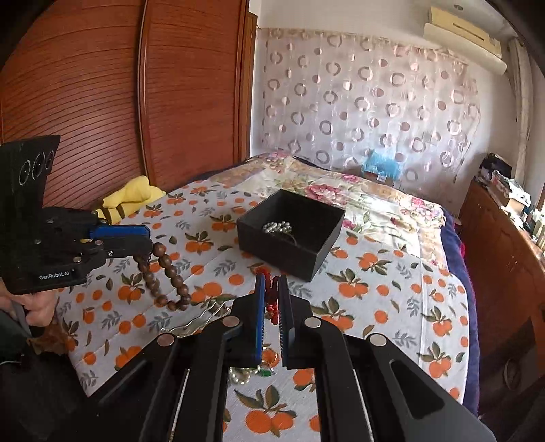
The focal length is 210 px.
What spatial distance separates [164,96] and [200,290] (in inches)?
37.92

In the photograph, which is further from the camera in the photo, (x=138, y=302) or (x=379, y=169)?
(x=379, y=169)

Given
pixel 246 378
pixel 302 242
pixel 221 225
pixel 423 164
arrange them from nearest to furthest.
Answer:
pixel 246 378 → pixel 302 242 → pixel 221 225 → pixel 423 164

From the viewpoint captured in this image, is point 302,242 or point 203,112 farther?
point 203,112

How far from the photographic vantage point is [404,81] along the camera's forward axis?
1.249 m

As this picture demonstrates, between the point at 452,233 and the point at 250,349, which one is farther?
the point at 452,233

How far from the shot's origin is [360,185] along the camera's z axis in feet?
4.167

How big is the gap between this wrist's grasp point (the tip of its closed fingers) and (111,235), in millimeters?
137

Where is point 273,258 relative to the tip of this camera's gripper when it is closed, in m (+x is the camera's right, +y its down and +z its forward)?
(0.002, 0.005, 0.168)

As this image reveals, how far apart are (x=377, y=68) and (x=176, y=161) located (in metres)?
1.879

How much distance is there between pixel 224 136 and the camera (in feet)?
4.135

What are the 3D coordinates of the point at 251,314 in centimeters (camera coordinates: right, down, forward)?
(-0.9, 3.7, 8.6)

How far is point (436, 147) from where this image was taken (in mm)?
1383

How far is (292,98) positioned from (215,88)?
1.162 metres

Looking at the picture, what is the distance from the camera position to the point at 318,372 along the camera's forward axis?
0.063 m

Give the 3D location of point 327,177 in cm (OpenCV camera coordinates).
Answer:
(37.7, -34.8, 134.8)

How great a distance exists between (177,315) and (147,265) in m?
0.092

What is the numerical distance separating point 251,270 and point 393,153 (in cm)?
202.0

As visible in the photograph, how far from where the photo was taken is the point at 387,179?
167.7 cm

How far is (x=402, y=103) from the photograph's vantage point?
1385 millimetres

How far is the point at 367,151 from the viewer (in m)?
1.827

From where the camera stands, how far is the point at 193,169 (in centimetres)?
113.7

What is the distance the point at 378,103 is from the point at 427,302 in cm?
195.7

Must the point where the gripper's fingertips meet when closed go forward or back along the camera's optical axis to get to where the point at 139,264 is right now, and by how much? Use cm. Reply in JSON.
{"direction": "forward", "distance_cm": 4.1}

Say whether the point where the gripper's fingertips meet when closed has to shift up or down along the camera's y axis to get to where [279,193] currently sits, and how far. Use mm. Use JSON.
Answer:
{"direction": "up", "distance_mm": 102}

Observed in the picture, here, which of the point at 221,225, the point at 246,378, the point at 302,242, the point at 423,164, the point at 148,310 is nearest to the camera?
the point at 246,378

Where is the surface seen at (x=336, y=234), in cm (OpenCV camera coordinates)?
(10.3, 0.8, 32.4)
